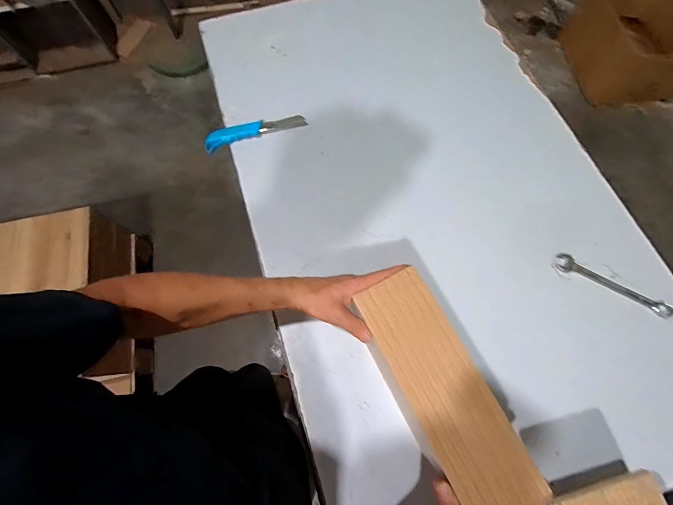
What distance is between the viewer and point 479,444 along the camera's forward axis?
37.2 centimetres

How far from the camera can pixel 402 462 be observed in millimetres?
477

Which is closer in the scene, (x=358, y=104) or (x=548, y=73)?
(x=358, y=104)

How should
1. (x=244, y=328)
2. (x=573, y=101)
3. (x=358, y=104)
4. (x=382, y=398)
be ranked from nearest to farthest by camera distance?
1. (x=382, y=398)
2. (x=358, y=104)
3. (x=244, y=328)
4. (x=573, y=101)

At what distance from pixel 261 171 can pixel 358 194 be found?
0.225 meters

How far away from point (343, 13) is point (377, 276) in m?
0.719

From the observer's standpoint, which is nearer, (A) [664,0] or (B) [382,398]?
(B) [382,398]

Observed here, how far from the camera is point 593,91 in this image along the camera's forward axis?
6.593 feet

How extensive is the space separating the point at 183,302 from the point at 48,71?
8.352 feet

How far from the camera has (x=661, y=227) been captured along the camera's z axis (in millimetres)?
1841

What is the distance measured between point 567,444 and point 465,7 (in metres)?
0.966

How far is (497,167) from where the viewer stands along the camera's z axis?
2.397ft

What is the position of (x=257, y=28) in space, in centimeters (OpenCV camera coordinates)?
(-18.6, -52.9, 74.3)

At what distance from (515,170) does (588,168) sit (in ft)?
0.439

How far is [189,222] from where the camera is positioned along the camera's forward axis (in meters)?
1.878

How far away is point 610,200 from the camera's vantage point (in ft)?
2.064

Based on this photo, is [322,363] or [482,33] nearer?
[322,363]

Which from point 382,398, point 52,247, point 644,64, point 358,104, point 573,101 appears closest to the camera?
point 382,398

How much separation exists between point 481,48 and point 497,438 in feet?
2.683

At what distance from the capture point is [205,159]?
177.1 centimetres

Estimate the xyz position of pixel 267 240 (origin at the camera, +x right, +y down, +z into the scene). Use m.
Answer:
(-0.157, -0.026, 0.714)

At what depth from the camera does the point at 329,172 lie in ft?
2.330

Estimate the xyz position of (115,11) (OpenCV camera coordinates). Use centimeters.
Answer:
(-145.1, -158.6, 206.8)
